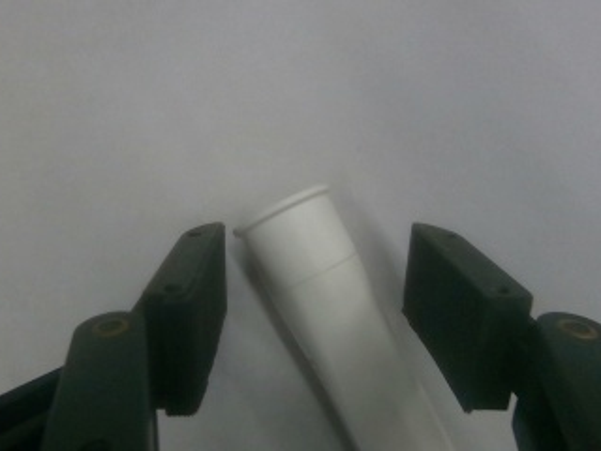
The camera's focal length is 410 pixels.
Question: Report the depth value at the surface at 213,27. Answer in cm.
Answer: 12.1 centimetres.

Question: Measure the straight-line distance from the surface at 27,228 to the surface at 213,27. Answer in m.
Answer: 0.080 metres.

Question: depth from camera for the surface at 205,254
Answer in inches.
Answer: 3.1 inches.

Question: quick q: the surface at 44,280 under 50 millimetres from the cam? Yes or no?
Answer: No.

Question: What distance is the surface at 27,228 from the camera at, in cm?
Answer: 11.0 centimetres.

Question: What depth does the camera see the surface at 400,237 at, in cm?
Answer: 11.8 centimetres.

